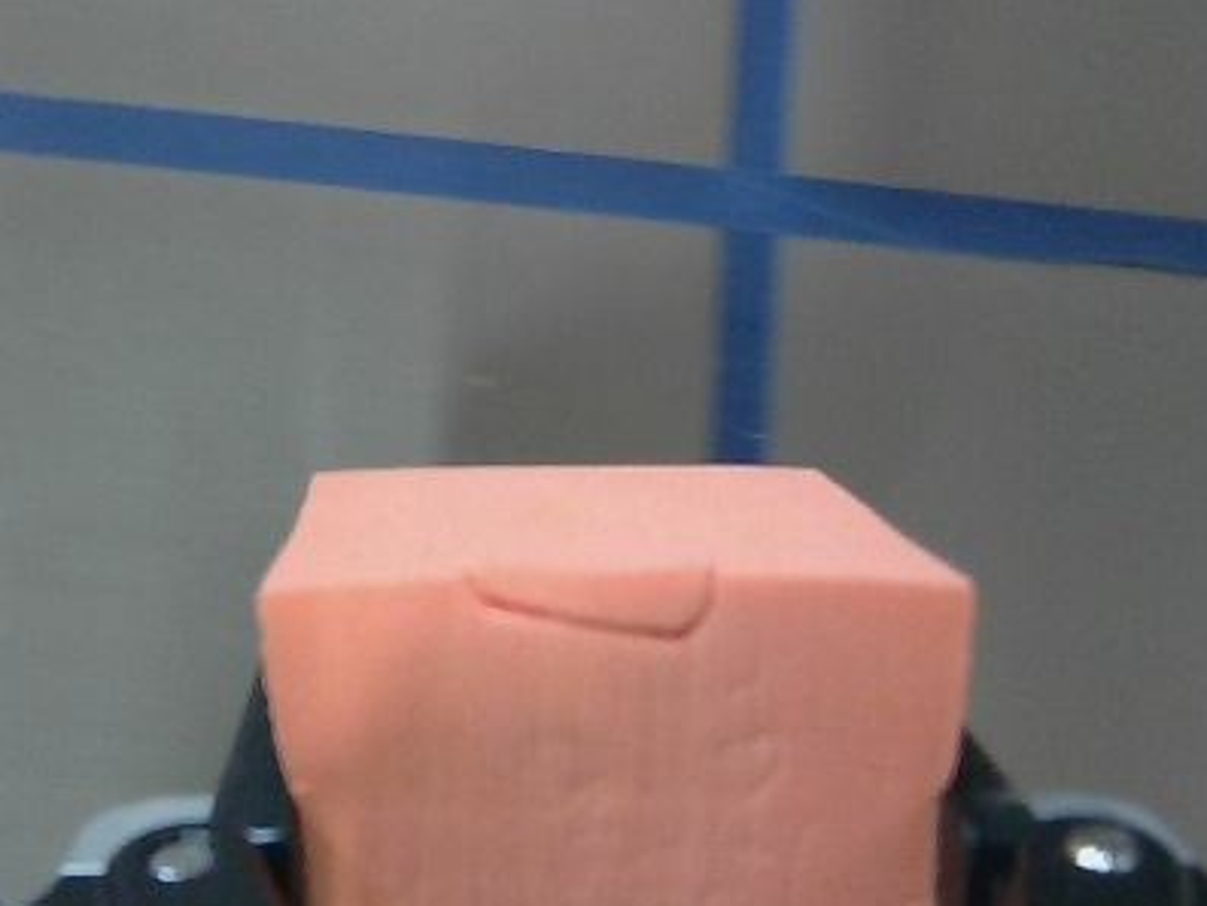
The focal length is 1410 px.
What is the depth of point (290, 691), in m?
0.122
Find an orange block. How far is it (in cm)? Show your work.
Location: (621, 722)
Endpoints: (293, 791), (940, 791)
Size in the image = 940 - 293 = 647 px
True size ~ 5.7 cm
Distance = focal length * true size / size in the image = 1410 * 5.7 / 647 = 12.4 cm
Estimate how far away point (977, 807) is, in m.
0.121
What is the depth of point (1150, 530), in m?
0.233
